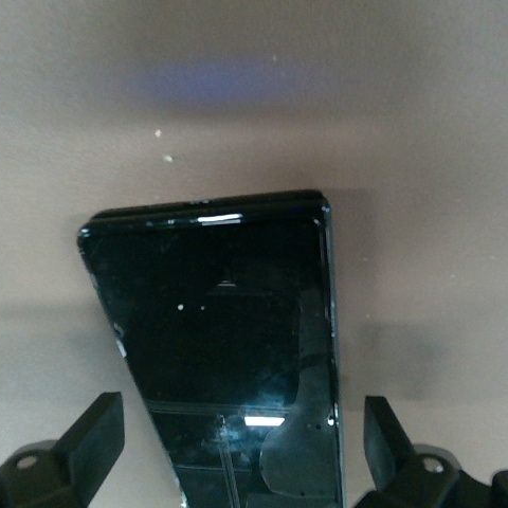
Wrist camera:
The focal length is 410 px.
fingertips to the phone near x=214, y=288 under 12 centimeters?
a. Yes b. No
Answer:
a. Yes
